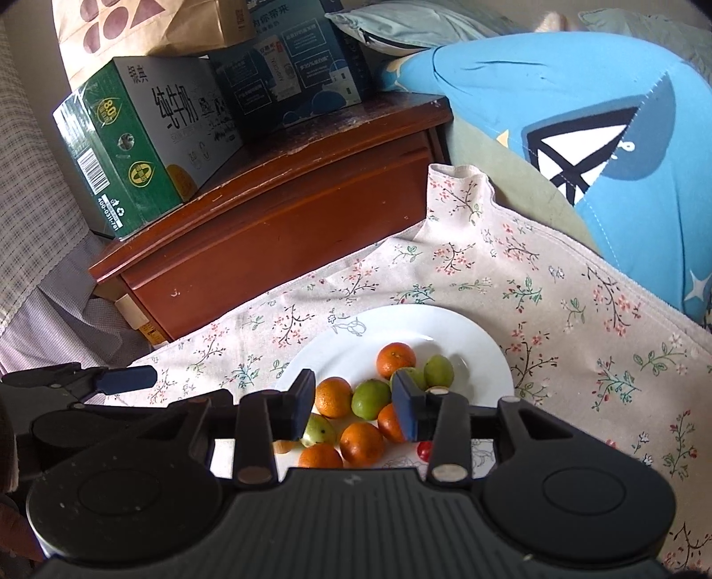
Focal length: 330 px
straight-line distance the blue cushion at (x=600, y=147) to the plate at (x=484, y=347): 175 millimetres
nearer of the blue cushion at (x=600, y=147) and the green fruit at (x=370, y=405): The blue cushion
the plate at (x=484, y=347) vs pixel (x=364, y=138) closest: The plate at (x=484, y=347)
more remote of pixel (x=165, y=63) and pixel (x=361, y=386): Pixel (x=165, y=63)
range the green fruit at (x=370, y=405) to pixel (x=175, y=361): 300 millimetres
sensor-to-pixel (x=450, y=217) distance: 361 millimetres
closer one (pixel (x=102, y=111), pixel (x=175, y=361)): Pixel (x=102, y=111)
